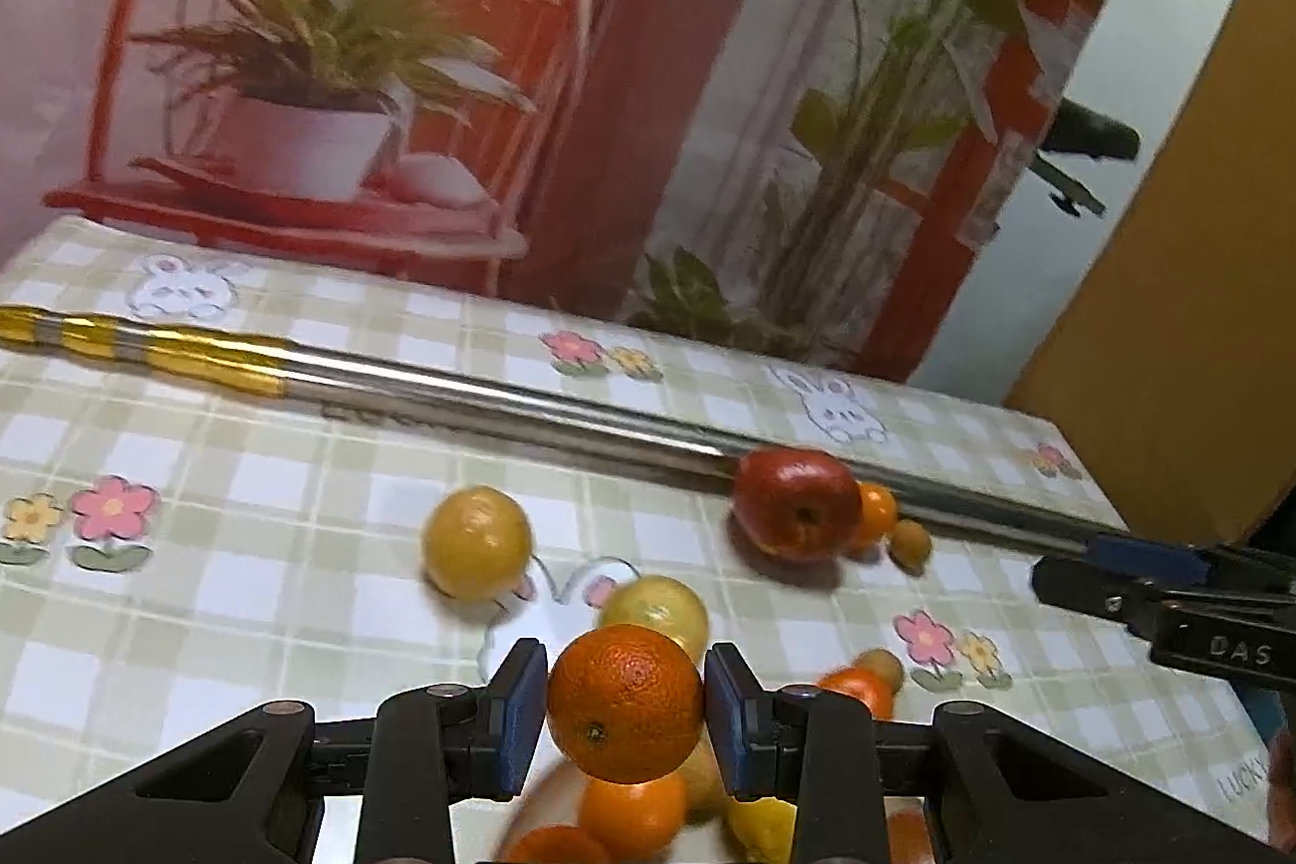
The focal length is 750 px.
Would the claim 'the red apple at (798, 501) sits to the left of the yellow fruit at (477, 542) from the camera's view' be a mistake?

yes

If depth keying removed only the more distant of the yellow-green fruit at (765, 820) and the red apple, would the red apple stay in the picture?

no

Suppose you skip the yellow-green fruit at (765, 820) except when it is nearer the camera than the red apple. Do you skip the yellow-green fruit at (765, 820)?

no

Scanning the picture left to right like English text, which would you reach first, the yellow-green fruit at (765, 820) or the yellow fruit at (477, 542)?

the yellow fruit

